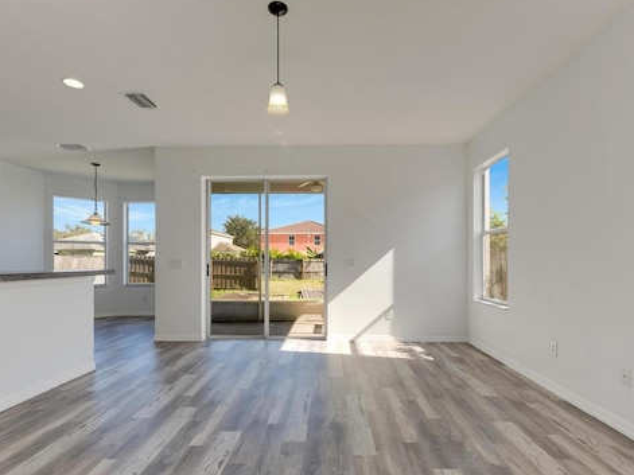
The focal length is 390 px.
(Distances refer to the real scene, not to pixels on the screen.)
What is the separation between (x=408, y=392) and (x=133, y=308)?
6346 millimetres

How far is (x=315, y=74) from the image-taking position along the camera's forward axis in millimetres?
3355

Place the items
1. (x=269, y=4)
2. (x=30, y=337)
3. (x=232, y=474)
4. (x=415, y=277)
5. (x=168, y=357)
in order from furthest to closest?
(x=415, y=277) → (x=168, y=357) → (x=30, y=337) → (x=269, y=4) → (x=232, y=474)

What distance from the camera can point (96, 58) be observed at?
312 cm

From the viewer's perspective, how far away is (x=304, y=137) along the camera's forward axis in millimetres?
5145

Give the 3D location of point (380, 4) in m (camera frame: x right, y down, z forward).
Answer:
(0.39, -1.41, 2.46)

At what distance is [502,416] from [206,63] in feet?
11.4

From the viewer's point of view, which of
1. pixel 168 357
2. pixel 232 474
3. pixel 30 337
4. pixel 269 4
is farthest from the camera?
pixel 168 357

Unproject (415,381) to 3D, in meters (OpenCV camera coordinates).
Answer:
(0.91, 1.33, 3.55)

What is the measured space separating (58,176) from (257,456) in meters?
7.25

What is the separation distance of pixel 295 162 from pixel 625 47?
372 cm

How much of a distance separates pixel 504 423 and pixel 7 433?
3.29m

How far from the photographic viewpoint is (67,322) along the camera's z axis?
3660 millimetres

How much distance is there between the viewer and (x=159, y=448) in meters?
2.28

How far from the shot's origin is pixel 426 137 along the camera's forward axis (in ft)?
16.8

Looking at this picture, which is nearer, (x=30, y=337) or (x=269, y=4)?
(x=269, y=4)

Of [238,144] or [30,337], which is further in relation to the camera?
[238,144]

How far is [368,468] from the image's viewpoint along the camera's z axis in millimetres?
2028

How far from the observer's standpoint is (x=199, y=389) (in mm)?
3360

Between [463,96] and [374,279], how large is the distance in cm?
252

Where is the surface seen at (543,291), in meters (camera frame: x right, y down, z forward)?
(2.02, 0.48, 3.45)

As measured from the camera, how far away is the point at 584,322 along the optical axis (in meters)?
2.87

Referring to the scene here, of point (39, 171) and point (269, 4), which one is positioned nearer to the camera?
point (269, 4)
